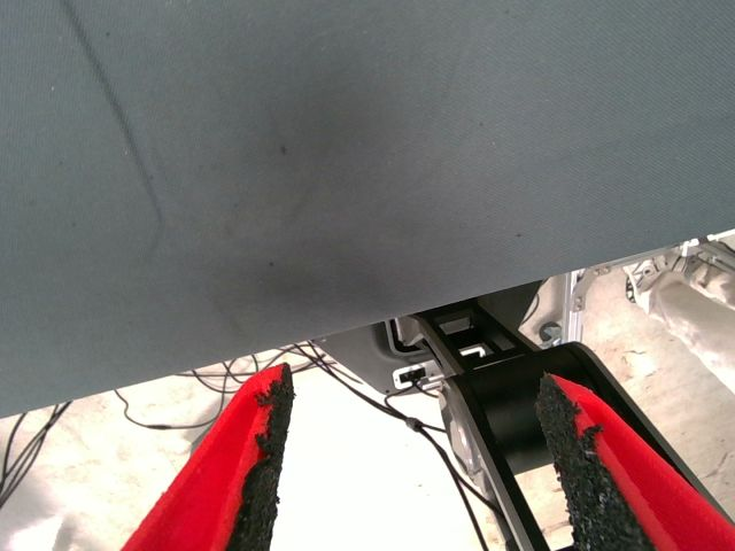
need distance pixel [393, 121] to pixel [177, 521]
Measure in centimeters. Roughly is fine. It's about 14 cm.
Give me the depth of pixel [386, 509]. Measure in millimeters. Maybe 1655 mm.
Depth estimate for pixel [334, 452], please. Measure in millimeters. I'd estimate 1439 mm.
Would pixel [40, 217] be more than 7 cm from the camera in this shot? yes
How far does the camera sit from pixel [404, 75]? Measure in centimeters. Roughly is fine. About 16 cm from the camera.
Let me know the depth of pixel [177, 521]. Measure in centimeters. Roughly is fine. Roughly 6 cm from the viewpoint.
